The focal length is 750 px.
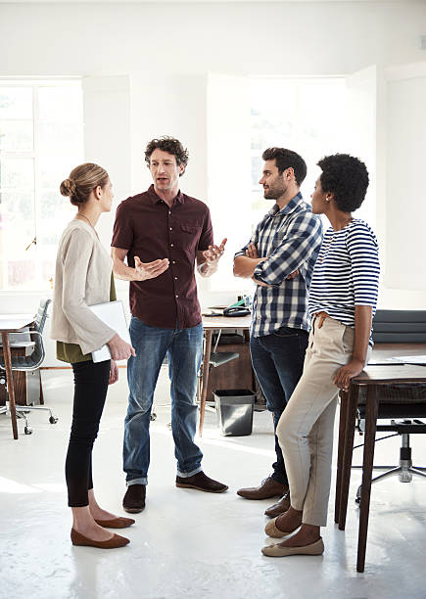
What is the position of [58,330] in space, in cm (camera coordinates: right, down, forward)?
(-69, 14, 334)

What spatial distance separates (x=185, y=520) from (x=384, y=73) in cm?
521

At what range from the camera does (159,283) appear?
4133 mm

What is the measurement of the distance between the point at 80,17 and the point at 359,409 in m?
5.48

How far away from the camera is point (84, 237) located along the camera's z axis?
3283 mm

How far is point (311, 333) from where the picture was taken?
3.36 m

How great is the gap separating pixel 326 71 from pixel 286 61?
1.45ft

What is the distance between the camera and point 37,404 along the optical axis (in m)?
7.36

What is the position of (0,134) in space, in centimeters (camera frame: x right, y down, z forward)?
(-229, -178, 805)

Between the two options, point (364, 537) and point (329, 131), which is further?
point (329, 131)

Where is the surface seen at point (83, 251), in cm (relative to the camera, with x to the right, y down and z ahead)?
(-56, -21, 327)

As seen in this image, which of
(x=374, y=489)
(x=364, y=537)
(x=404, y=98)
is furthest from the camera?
(x=404, y=98)

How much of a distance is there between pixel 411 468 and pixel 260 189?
446 cm

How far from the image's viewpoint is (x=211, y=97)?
24.8ft

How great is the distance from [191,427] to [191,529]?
72 centimetres

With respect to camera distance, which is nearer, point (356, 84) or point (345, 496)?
point (345, 496)

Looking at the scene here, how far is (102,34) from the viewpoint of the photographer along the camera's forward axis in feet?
25.3

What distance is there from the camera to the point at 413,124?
24.2 feet

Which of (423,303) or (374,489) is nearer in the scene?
(374,489)

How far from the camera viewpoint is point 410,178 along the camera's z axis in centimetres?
739

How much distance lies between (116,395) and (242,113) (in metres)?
3.17

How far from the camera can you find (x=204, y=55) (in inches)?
307

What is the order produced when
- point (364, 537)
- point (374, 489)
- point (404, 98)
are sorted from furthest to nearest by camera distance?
point (404, 98)
point (374, 489)
point (364, 537)
